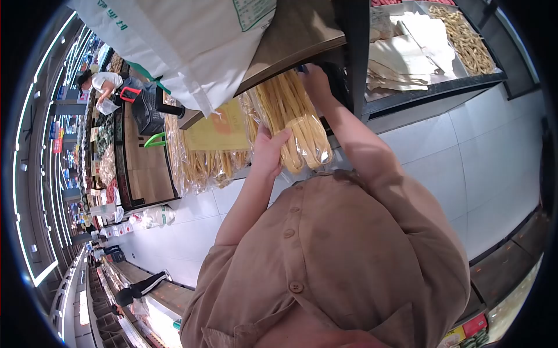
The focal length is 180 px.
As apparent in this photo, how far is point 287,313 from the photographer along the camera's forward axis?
147 mm

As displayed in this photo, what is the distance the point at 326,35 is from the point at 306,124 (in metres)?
0.229

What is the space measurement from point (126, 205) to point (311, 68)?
6.784 ft

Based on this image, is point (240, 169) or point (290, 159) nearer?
point (290, 159)

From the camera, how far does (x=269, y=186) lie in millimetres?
376

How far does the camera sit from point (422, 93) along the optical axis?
35.1cm

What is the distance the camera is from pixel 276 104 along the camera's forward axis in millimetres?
359

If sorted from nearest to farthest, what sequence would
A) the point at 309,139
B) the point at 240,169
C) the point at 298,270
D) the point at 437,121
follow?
the point at 298,270
the point at 309,139
the point at 240,169
the point at 437,121

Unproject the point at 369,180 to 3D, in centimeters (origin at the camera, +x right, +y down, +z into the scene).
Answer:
(17.8, 1.1, 32.5)

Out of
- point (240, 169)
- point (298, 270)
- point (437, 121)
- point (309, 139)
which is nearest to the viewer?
point (298, 270)

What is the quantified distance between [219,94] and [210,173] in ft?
1.385

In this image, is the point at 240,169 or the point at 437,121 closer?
the point at 240,169

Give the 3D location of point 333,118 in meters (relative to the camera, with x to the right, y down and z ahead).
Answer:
(0.116, -0.123, 0.364)

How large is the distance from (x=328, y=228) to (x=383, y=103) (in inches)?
15.56

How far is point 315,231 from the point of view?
225 mm

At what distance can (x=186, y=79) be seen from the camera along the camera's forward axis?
0.408ft

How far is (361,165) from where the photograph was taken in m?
0.336

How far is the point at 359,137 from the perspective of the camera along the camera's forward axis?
0.323 metres

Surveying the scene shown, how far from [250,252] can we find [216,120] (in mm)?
218

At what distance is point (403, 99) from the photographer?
0.379m

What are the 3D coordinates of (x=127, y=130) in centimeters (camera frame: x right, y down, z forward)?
(-192.0, -55.8, 157.7)

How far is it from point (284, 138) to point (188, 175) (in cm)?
37.1
